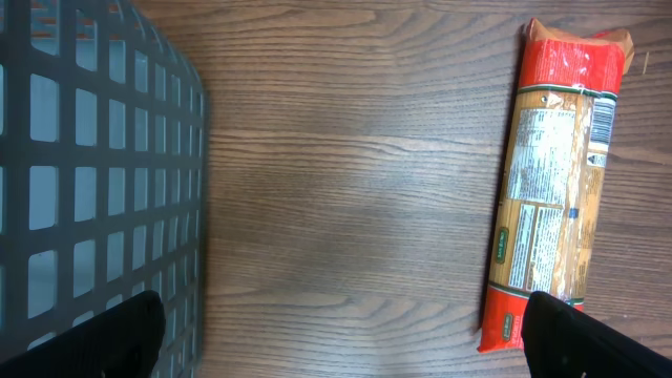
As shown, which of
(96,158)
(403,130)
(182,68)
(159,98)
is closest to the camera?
(96,158)

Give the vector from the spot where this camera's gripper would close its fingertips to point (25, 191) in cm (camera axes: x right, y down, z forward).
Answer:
(-13.1, -3.3, 4.8)

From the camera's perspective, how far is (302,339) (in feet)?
1.18

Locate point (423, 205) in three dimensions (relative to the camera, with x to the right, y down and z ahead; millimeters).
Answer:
(85, 15, 340)

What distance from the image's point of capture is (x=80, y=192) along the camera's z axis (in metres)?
0.17

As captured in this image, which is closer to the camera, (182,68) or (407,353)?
(182,68)

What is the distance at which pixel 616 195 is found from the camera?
0.32 metres

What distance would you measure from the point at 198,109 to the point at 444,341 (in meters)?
0.34

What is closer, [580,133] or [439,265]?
[580,133]

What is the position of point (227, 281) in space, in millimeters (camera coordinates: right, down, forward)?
(-118, 98, 363)

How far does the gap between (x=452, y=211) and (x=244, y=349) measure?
263mm

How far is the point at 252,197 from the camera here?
14.02 inches

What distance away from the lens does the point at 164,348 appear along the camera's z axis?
27.2 cm

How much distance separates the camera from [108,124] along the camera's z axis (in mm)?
195

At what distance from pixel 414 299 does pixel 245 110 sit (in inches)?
10.22

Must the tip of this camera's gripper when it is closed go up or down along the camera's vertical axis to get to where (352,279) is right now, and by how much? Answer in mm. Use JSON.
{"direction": "down", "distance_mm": 58}

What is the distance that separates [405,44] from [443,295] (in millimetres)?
253

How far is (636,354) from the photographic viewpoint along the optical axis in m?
0.06

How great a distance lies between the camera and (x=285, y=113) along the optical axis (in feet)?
1.14

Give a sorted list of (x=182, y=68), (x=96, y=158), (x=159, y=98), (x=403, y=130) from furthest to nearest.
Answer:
(x=403, y=130) → (x=182, y=68) → (x=159, y=98) → (x=96, y=158)

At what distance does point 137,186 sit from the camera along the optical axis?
22.7 cm

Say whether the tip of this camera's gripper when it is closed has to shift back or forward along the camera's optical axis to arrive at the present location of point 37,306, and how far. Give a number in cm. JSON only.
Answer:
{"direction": "forward", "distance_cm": 5.6}

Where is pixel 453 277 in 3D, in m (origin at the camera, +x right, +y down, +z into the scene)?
(0.115, 0.088, 0.341)

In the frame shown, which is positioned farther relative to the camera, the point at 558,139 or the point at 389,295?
the point at 389,295

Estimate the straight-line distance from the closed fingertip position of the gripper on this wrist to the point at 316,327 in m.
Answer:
0.28

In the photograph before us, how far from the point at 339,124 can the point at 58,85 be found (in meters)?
0.23

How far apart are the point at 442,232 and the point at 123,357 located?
30.3 cm
